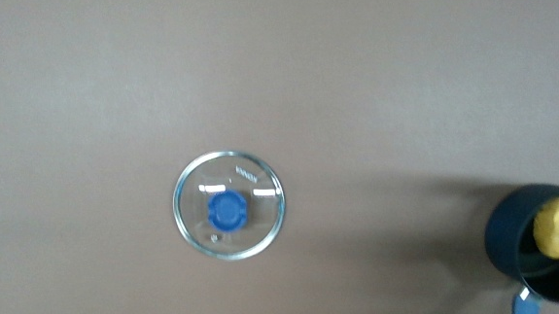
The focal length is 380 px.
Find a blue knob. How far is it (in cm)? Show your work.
Position in the image: (227, 205)
Endpoints: (227, 191), (227, 231)
Span in pixels = 231 - 191 = 40 px
Actual span ~ 6.0 cm
Distance = focal length * actual span / span in pixels = 380 * 6.0 / 40 = 57.0 cm
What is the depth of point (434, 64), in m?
0.557
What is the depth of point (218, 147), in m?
0.580
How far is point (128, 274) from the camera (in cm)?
61.6
